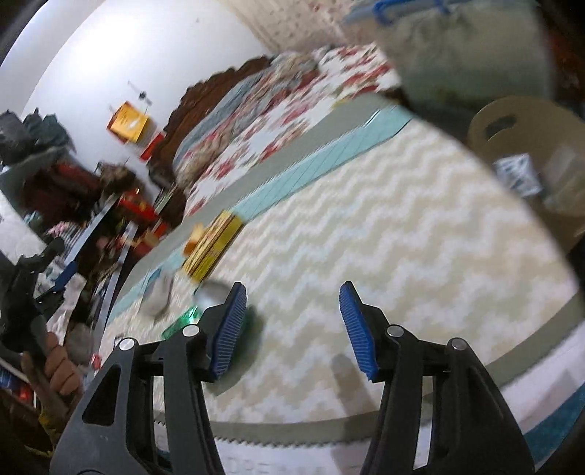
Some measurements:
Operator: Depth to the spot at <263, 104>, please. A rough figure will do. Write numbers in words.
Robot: one hundred thirty-three centimetres
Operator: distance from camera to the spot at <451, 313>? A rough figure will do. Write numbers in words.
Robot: eleven centimetres
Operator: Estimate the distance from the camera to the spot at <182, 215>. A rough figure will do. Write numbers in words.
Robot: one hundred ninety-six centimetres
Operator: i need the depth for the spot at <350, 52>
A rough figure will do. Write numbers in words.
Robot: one hundred three centimetres
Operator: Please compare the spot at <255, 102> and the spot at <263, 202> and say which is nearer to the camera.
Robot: the spot at <263, 202>
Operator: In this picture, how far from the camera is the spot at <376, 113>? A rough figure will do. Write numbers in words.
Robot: thirty-three centimetres
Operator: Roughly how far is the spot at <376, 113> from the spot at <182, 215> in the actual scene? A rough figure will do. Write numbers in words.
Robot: two hundred two centimetres
